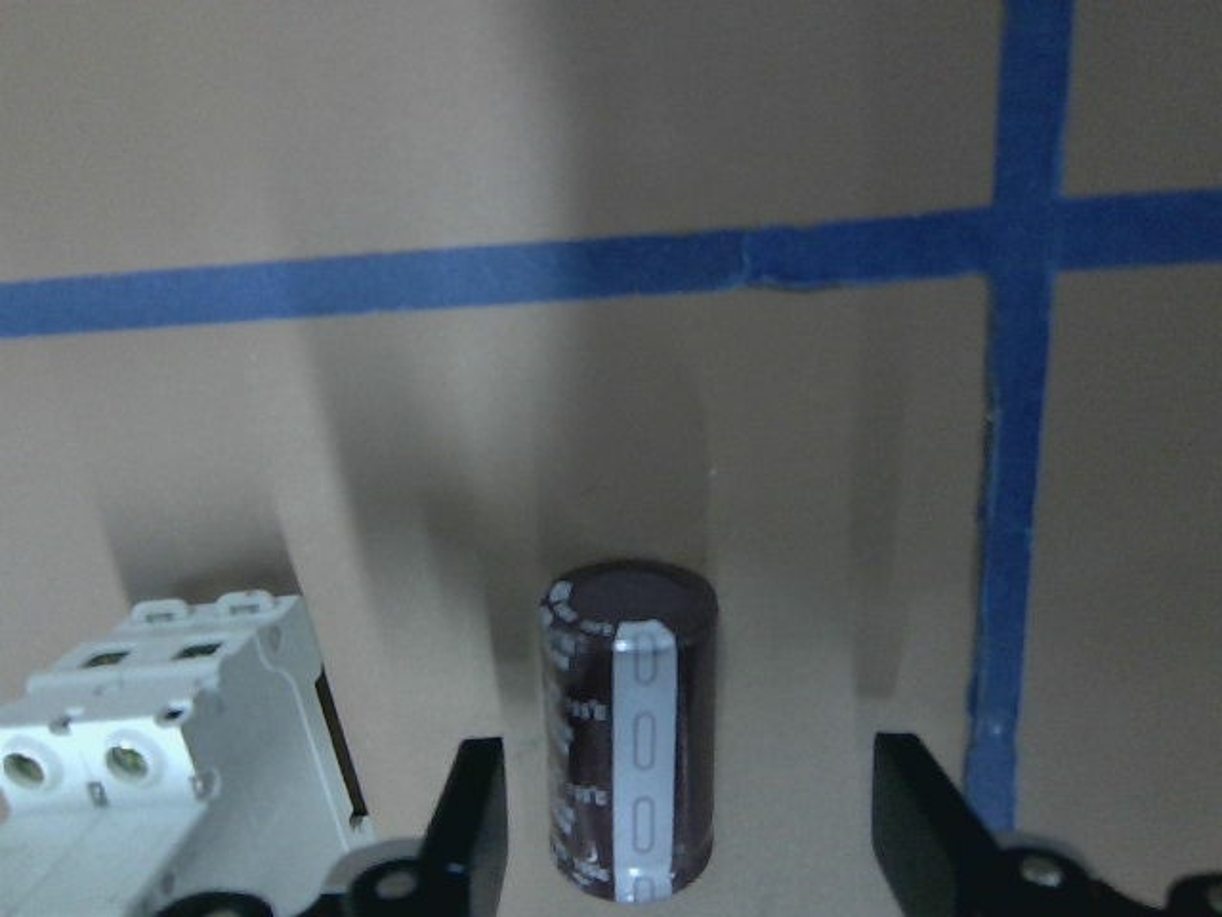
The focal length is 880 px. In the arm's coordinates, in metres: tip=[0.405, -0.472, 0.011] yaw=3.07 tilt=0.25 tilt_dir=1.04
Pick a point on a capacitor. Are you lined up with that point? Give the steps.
Capacitor: pixel (631, 625)
Going straight down, the gripper lands at: (684, 778)
Gap right in the image ≈ -0.009 m
Gap up in the image ≈ 0.038 m
Image right, in the arm's axes = (cos(yaw), sin(yaw)) = (cos(3.07), sin(3.07)) = (-0.997, 0.072)
Image up, in the arm's axes = (-sin(yaw), cos(yaw)) = (-0.072, -0.997)
Move = gap right × image right + gap up × image up = -0.009 × (-0.997, 0.072) + 0.038 × (-0.072, -0.997) = (0.006, -0.039) m
New position = tip + move = (0.405, -0.472) + (0.006, -0.039) = (0.411, -0.511) m
Length of the move = √(0.006² + (-0.039)²) = 0.039 m
Lined up (within 0.02 m)? 0.039 ≥ 0.02, so no
